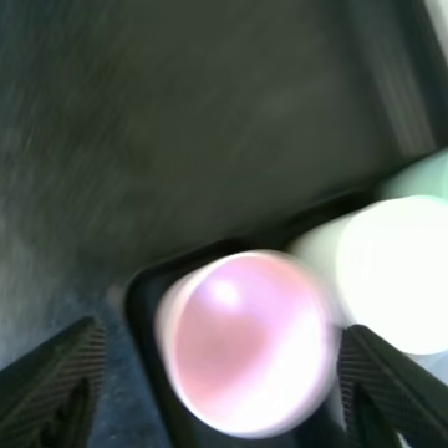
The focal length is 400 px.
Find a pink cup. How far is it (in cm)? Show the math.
Pixel: (245, 342)
Endpoints: (168, 373), (330, 319)
Span in the image = √((330 − 168)² + (373 − 319)²) = 171 px
Physical span ≈ 8.1 cm
Distance from the camera = focal length × physical span ÷ span in the image = 400 × 8.1 ÷ 171 = 18.9 cm
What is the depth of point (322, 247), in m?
0.23
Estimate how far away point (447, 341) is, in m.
0.22
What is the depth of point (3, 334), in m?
0.23
